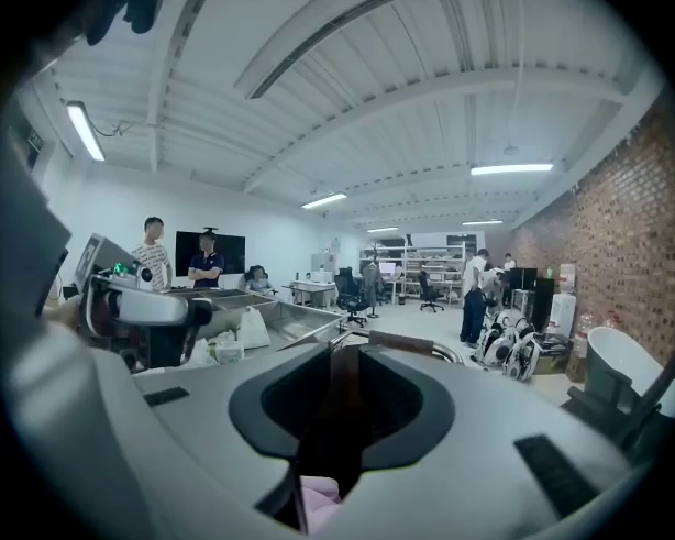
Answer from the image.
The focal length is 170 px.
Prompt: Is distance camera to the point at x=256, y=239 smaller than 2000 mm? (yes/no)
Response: no

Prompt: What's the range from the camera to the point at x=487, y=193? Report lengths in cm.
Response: 270.7

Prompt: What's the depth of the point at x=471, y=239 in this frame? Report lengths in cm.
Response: 411.6

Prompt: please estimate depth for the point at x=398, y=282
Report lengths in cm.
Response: 491.0

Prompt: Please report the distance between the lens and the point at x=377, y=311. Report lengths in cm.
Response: 411.8

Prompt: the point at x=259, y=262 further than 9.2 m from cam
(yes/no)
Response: no

